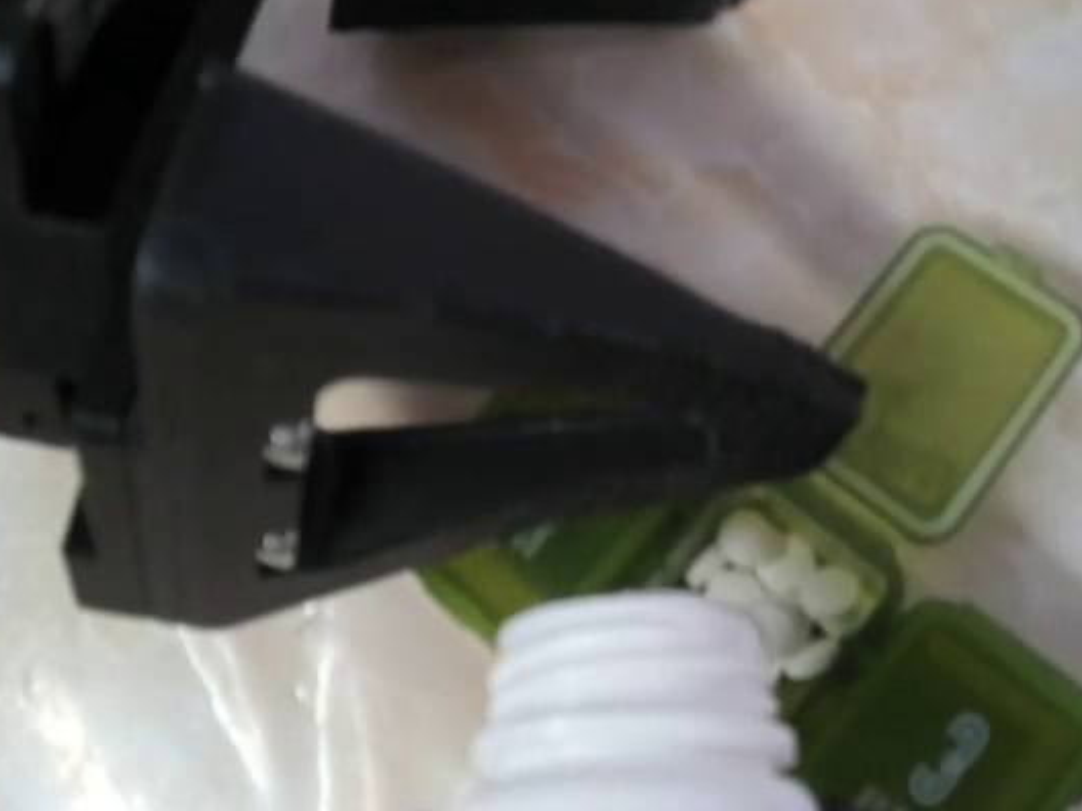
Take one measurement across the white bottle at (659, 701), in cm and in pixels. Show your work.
Physical size ≈ 2.4 cm
Opposite edges: (492, 701), (775, 701)
Size in pixels = 775 - 492 = 283 px
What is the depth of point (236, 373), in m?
0.07
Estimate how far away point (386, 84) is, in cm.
19.6
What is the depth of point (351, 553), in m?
0.11
